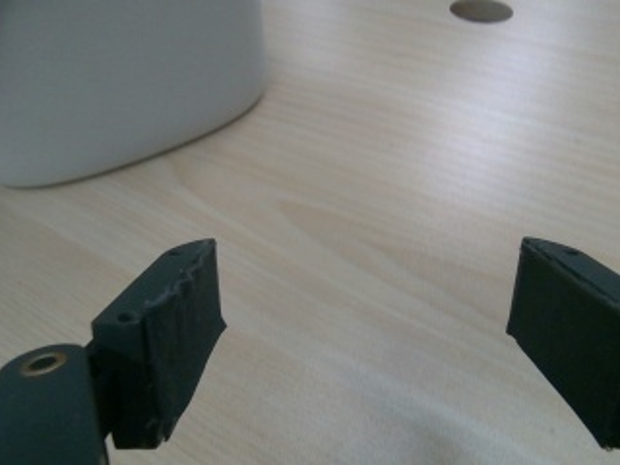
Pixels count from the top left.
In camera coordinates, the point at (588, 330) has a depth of 2.8in.
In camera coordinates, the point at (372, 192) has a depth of 8.1in.
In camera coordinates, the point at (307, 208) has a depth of 7.9in.
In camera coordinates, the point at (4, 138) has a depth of 7.5in.
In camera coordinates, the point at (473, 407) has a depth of 5.5in.
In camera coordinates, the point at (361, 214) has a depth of 7.8in.
